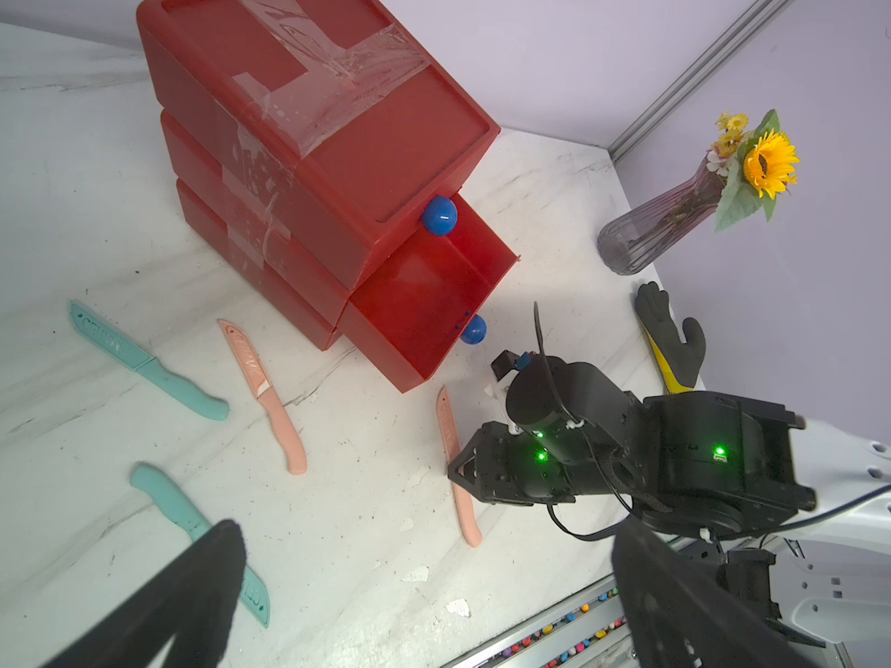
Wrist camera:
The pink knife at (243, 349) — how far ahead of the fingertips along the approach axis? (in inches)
About 11.0 inches.
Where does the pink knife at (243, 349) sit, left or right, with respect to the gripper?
Left.
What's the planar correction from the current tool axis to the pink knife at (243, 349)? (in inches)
Left: 7.9 inches / down: 4.2 inches.
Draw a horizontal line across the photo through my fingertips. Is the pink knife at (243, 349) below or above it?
Above.
